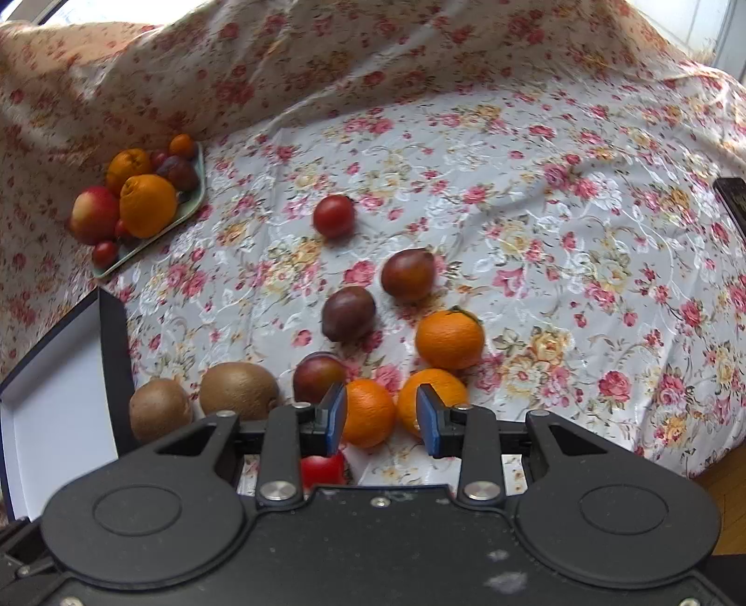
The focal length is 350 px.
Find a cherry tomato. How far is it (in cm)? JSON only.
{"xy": [335, 211], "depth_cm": 25.6}
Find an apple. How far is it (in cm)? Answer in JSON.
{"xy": [94, 215], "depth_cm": 28.4}
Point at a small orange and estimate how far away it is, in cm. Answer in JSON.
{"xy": [371, 411], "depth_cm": 18.5}
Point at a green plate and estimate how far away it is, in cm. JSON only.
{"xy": [190, 201], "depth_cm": 32.9}
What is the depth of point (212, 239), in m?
0.297
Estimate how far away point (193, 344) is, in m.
0.256
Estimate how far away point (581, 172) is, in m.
0.261
